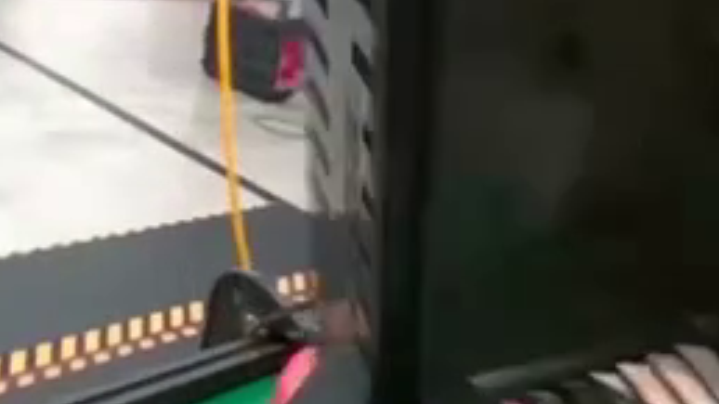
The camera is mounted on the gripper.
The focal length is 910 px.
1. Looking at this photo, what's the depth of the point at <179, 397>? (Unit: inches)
18.9
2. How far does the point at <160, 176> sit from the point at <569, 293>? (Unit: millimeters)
2949
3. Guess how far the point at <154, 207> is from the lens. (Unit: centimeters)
279.3
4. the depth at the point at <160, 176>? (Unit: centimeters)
303.6
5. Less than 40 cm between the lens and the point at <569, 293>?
yes
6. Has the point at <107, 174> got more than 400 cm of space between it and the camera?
no
